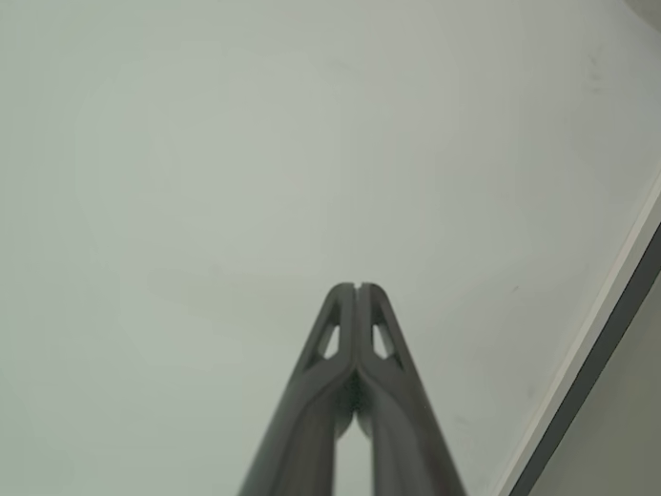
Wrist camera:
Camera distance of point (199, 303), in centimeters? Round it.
65 centimeters.

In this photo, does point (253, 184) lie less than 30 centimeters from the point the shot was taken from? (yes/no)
No.

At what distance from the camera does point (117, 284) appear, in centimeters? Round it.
63 centimeters.

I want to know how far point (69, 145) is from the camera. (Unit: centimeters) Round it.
54 centimeters.

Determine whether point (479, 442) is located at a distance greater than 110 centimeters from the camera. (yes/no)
No.

